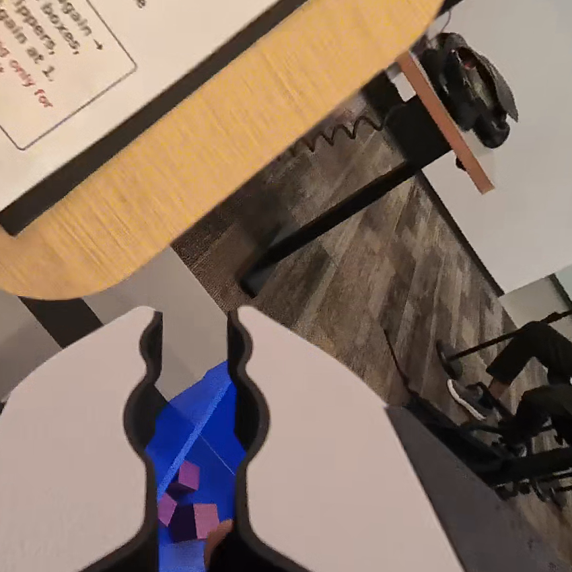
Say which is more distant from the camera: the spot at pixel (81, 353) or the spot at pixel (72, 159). the spot at pixel (72, 159)
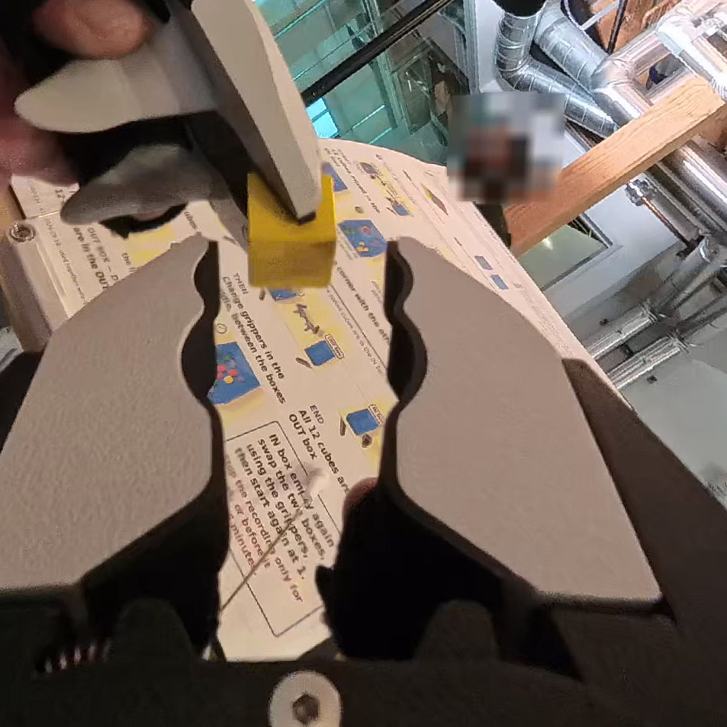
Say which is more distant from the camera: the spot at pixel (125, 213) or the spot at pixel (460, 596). the spot at pixel (125, 213)
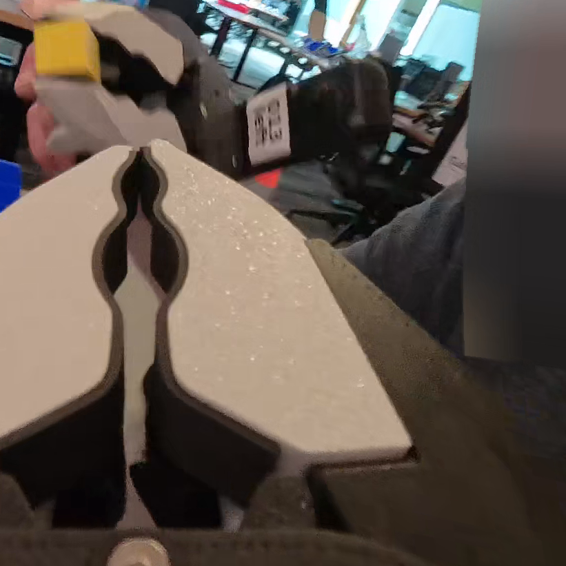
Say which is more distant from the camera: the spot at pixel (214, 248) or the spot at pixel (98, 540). the spot at pixel (214, 248)
